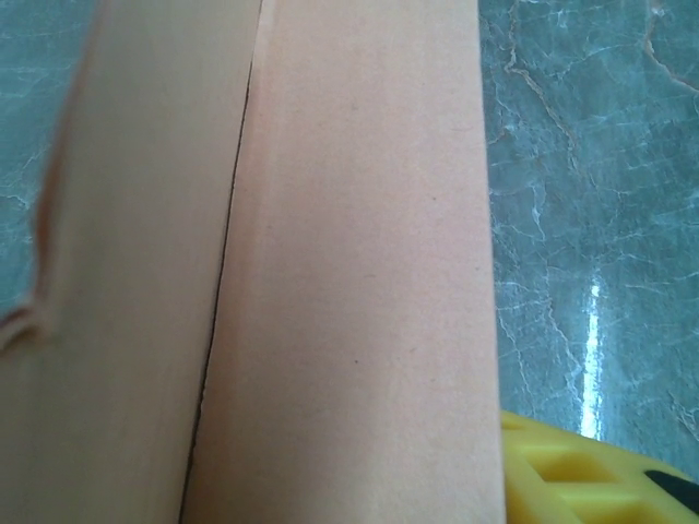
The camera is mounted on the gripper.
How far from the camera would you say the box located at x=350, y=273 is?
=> 58mm.
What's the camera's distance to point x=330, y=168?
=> 64mm.
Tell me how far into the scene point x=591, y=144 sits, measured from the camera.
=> 185mm.
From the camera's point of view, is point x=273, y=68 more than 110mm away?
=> No.
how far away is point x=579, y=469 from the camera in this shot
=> 69mm.
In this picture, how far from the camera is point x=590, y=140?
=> 186mm.
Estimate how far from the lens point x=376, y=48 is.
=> 71mm.
